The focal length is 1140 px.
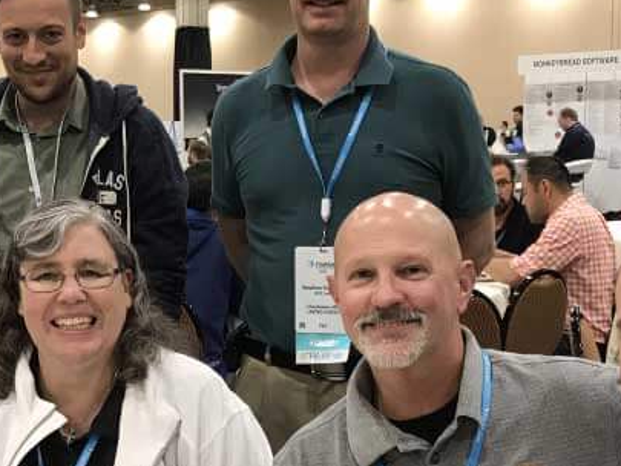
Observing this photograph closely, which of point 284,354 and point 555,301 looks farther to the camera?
point 555,301

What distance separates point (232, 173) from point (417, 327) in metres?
1.02

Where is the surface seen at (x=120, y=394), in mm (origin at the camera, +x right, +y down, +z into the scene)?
(-341, 290, 2024)

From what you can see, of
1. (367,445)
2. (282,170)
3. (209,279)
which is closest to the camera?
(367,445)

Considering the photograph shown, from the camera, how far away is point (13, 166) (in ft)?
8.95

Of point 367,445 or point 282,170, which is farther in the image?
point 282,170

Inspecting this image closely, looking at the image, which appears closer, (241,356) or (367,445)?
(367,445)

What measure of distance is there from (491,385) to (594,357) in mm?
4000

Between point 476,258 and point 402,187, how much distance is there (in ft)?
1.21

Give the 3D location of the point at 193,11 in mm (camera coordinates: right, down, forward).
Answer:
(-1934, -3660, 19025)

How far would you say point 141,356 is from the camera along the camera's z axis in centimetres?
206

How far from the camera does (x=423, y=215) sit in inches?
75.7

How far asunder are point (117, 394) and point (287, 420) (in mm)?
650

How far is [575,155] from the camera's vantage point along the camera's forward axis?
38.2ft

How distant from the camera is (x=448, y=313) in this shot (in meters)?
1.90

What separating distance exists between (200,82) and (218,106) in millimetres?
7790

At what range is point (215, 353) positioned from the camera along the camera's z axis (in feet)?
14.5

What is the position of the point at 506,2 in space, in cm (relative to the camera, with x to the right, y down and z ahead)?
(323, -381, 1946)

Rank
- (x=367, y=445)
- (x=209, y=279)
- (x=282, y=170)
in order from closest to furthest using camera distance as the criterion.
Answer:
(x=367, y=445)
(x=282, y=170)
(x=209, y=279)

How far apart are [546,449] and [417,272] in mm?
349

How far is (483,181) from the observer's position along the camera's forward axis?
266 cm

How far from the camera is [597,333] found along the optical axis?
5.82 metres

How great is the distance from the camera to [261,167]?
8.50 ft
